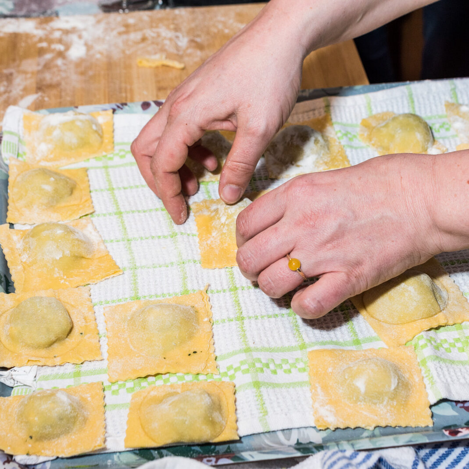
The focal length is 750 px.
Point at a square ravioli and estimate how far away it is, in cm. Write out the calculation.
Position in the image: (367, 388)
Edges: (310, 383), (427, 395)
Apparent span = √((427 - 310)² + (395 - 383)²) = 118 px
Real span ≈ 7.5 cm
Distance from the camera = focal length · real span / apparent span = 750 · 7.5 / 118 = 47.7 cm
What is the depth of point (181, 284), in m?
0.536
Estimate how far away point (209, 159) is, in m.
0.592
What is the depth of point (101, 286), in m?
0.532
